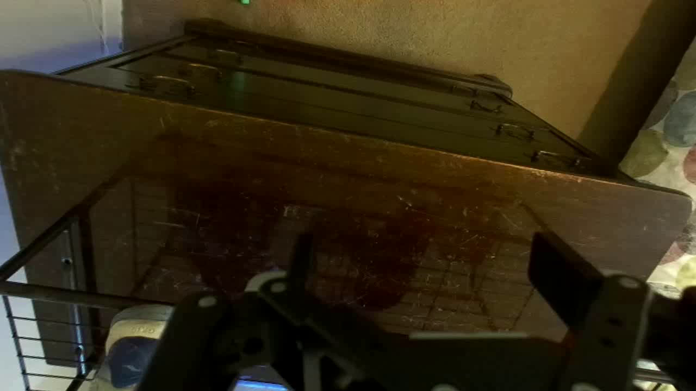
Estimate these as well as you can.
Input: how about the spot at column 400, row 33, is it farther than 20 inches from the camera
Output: Yes.
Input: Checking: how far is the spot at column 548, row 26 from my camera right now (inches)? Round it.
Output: Roughly 46 inches.
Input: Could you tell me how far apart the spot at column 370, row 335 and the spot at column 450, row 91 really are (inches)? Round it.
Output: Roughly 39 inches.
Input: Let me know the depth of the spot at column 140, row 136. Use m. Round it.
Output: Roughly 0.48 meters.
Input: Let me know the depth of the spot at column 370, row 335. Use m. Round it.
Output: Roughly 0.09 meters.
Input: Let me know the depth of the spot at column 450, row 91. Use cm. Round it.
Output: Roughly 101 centimeters.
